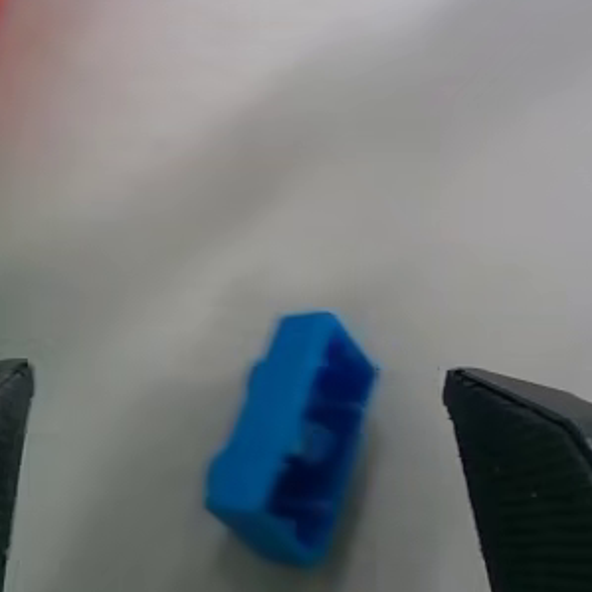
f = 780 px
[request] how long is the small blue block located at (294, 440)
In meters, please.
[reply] 0.036 meters.
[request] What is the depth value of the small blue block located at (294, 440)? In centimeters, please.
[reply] 10.5 centimeters.
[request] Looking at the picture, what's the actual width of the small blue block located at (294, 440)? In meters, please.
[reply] 0.018 meters.
